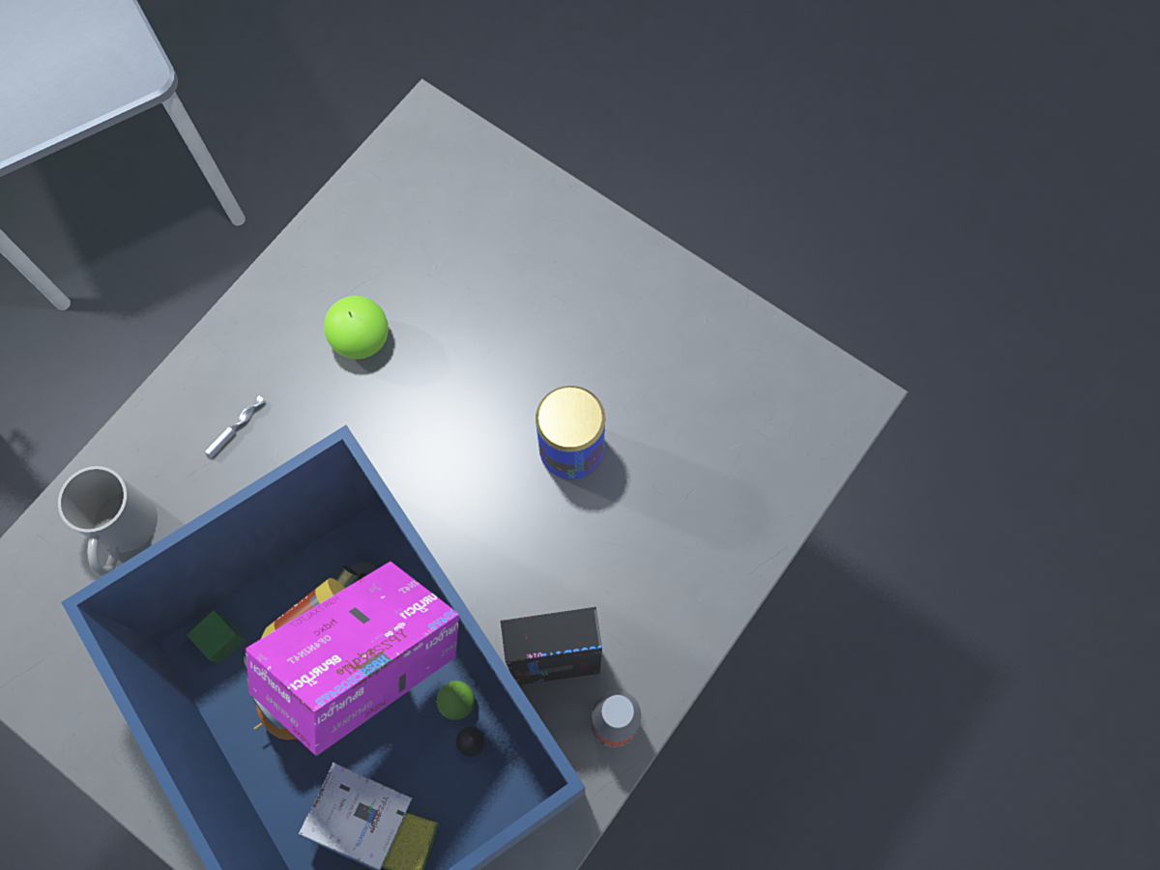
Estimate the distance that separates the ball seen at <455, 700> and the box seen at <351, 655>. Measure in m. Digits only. 0.24
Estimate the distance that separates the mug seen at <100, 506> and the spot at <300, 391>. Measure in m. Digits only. 0.25
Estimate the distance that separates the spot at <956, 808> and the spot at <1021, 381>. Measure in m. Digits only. 0.81
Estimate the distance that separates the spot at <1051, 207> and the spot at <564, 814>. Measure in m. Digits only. 1.74
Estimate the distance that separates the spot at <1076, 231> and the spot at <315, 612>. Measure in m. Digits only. 1.90
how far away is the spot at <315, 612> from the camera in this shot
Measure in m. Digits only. 1.02
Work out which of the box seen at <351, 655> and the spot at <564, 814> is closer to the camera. box seen at <351, 655>
